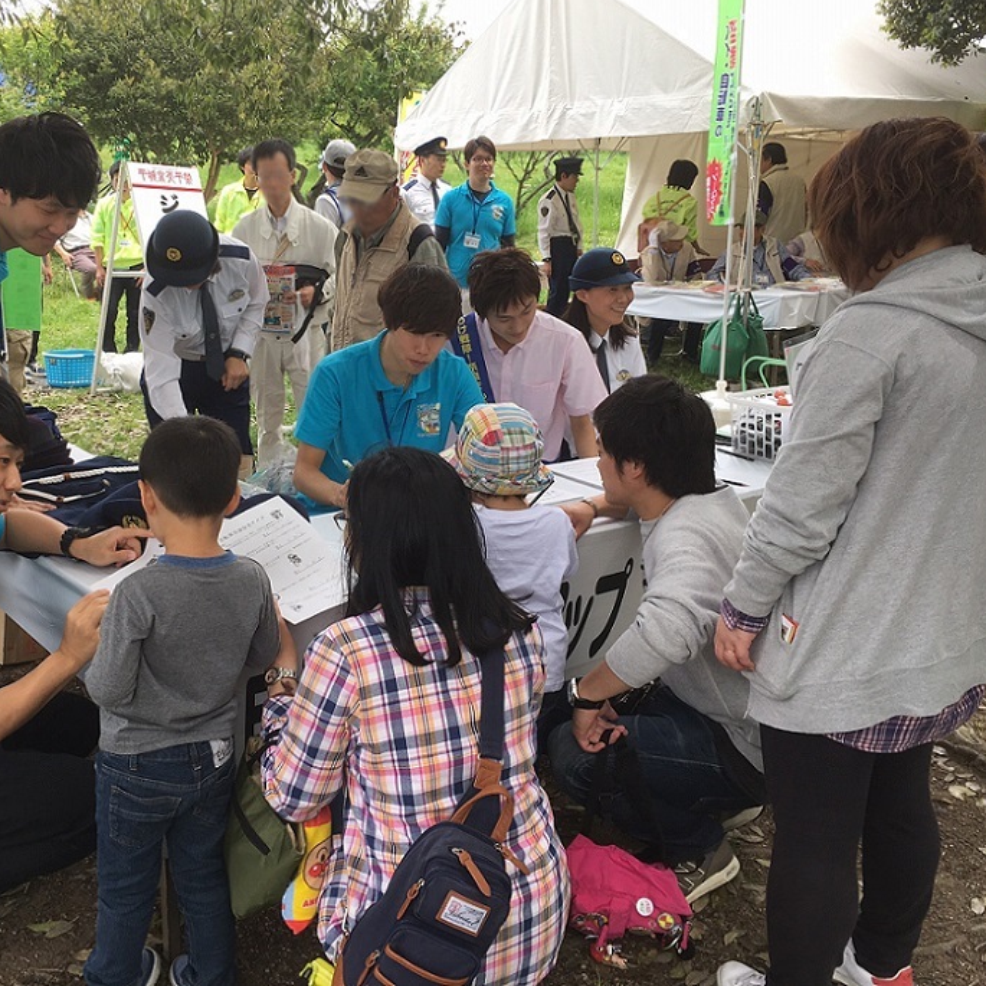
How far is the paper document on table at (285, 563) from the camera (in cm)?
228.9
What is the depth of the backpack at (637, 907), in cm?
212.9
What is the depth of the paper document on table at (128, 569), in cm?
225.6
